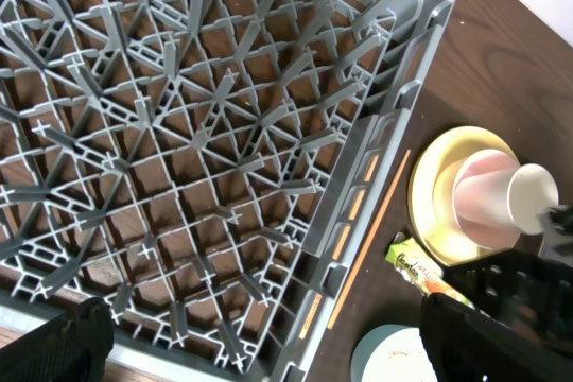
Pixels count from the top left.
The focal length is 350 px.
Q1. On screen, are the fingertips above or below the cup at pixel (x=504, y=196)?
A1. below

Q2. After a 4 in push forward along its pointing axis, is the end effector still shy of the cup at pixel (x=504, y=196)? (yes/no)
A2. yes

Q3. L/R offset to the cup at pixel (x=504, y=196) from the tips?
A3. 10.2 in to the right

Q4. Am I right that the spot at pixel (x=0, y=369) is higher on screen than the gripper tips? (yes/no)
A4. no

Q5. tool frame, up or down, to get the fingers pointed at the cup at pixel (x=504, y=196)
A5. down

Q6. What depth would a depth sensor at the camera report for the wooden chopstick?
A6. approx. 16.9 in

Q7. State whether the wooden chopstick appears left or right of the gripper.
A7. right

